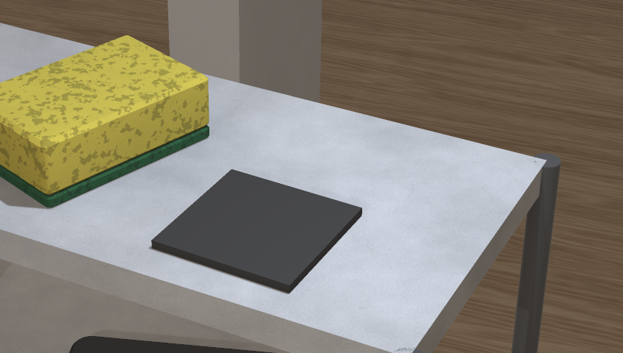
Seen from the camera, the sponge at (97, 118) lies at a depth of 64.8 centimeters.
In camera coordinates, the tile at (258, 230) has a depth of 62.7 centimeters.
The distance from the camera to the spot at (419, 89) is 299.8 centimeters.
